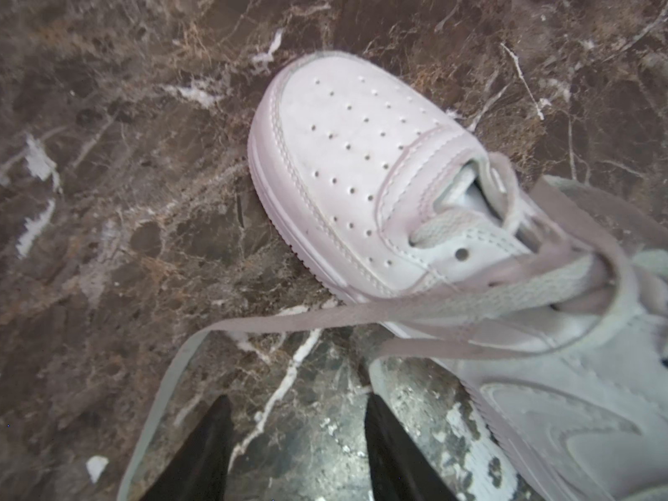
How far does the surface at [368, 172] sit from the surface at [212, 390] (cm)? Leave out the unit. 12.2
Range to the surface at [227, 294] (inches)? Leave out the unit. 5.6
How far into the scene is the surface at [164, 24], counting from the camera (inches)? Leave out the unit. 5.7
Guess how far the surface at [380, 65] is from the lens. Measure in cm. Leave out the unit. 18.0
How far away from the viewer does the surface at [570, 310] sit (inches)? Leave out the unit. 3.5
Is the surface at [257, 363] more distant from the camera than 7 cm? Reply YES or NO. YES
